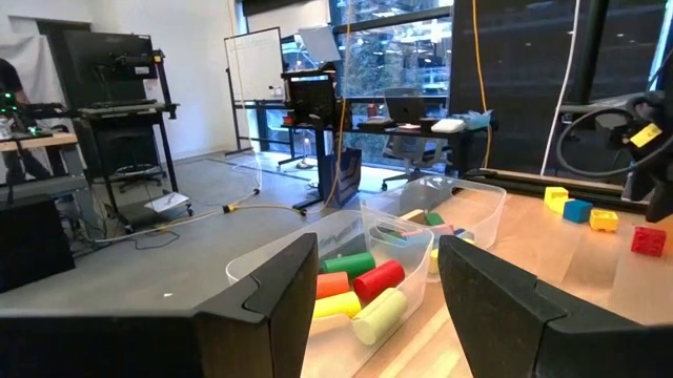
Q: How far is the orange cylinder @ (332, 281) beyond where the jaws currently end, along the gripper axis?
[A] 22.5 centimeters [B] 11.8 centimeters
A: A
Q: How far is the red cylinder block @ (384, 277) beyond where the jaws currently end, along the gripper axis?
[A] 23.4 centimeters [B] 12.2 centimeters
A: A
Q: How far is the green cylinder @ (355, 264) beyond where the jaws currently end, along the gripper axis?
[A] 57.2 centimeters [B] 5.4 centimeters [C] 11.9 centimeters [D] 26.1 centimeters
A: D
Q: how much do i slide the jaws over and up or down so they're lined up on the orange cylinder @ (332, 281)
[A] left by 1.8 centimeters / down by 16.7 centimeters [B] left by 1.8 centimeters / up by 16.7 centimeters
A: A
Q: Relative to the claw's center line in the wrist camera, how far up or down is the red cylinder block @ (384, 277)?
[A] down by 16.8 centimeters [B] up by 16.8 centimeters
A: A
Q: how far up or down should you move the gripper, in its own frame, to line up on the green cylinder @ (355, 264)?
[A] up by 16.6 centimeters [B] down by 16.6 centimeters
A: B
Q: Before grasping the red cylinder block @ (384, 277), should you move the gripper right?
[A] Yes [B] No
A: A
